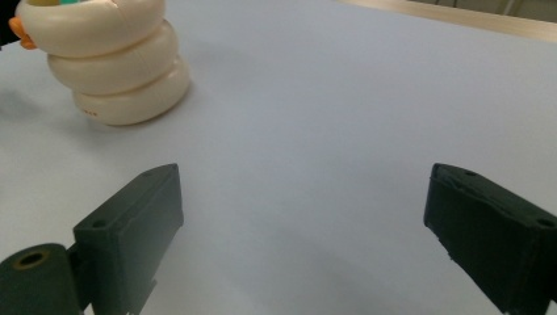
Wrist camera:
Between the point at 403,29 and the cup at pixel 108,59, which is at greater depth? point at 403,29
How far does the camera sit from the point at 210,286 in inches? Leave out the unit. 5.9
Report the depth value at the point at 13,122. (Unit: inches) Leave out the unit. 10.7
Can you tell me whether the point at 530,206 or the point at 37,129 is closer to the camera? point at 530,206
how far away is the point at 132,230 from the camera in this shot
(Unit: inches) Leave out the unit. 2.6
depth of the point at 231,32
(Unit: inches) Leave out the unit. 14.2
